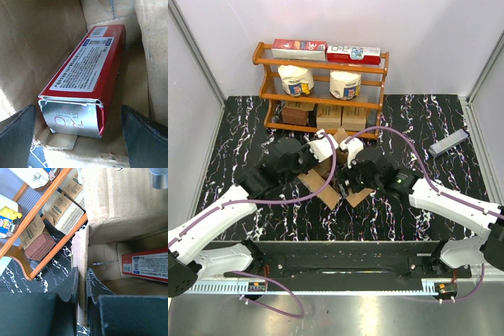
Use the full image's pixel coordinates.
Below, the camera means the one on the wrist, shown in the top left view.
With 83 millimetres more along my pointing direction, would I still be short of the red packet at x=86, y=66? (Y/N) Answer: N.
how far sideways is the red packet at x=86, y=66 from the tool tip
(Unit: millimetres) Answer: right by 7
